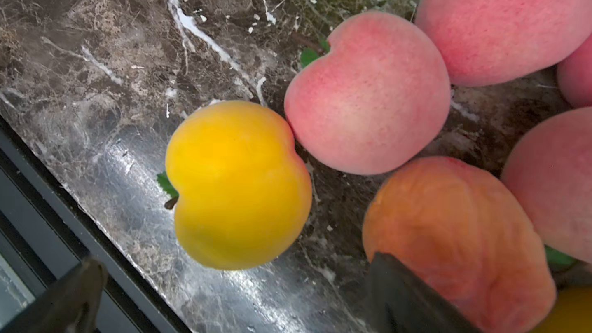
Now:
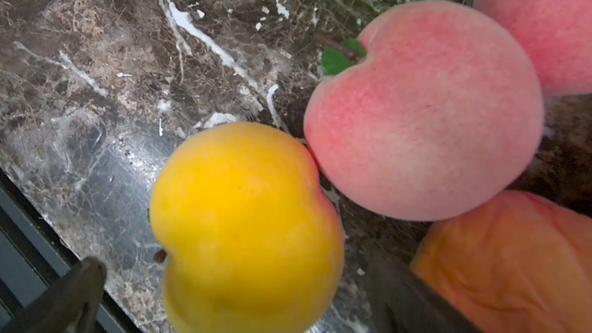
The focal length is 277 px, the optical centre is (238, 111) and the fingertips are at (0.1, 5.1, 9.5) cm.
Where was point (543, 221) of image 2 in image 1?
[453, 171]
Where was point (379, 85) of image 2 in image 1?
[334, 68]
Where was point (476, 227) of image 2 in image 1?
[408, 178]
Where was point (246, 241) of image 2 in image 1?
[239, 186]
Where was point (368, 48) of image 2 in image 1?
[331, 45]
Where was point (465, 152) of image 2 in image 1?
[390, 114]
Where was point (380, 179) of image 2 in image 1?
[335, 135]
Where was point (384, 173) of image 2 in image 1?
[337, 130]
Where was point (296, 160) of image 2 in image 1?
[278, 127]
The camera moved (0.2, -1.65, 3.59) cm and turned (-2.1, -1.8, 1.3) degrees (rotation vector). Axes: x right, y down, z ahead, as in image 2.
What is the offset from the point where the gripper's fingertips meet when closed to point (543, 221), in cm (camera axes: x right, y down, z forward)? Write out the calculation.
In image 1: (453, 171)
Lens distortion: small
Without the rotation = (453, 171) rotated by (2.1, 1.8, -1.3) degrees = (467, 157)
Shift in x = 467 − 543 = -76 px
Pixels from centre = 467 − 238 = 229 px
Depth = (focal length × move right − pixels from centre × move ahead) / shift = (277 × 0.2 − 229 × 3.59) / (-76) = (55.4 − 822.11) / (-76) = -766.71 / (-76) = 10.1 cm
Right of the camera ≈ 11.2 cm
Down from the camera ≈ 3.8 cm
From the fingertips = (right, down, depth) − fingertips = (11.2, 3.8, 10.1) − (0.1, 5.1, 9.5) = (11.1, -1.3, 0.6) cm
Between the fingers? no
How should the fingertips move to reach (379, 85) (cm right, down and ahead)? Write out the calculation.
In image 1: (334, 68)
Lens distortion: small
Without the rotation = (334, 68) rotated by (2.1, 1.8, -1.3) degrees = (343, 55)
Shift in x = 343 − 379 = -36 px
Pixels from centre = 343 − 238 = 105 px
Depth = (focal length × move right − pixels from centre × move ahead) / shift = (277 × 0.2 − 105 × 3.59) / (-36) = (55.4 − 376.95) / (-36) = -321.55 / (-36) = 8.9 cm
Right of the camera = (x − centre x) × depth / focal length = (379 − 238) × 8.9 / 277 = 4.5 cm
Down from the camera = (y − centre y) × depth / focal length = (85 − 111) × 8.9 / 277 = -0.8 cm
From the fingertips = (right, down, depth) − fingertips = (4.5, -0.8, 8.9) − (0.1, 5.1, 9.5) = (4.4, -5.9, -0.6) cm
Between the fingers? no
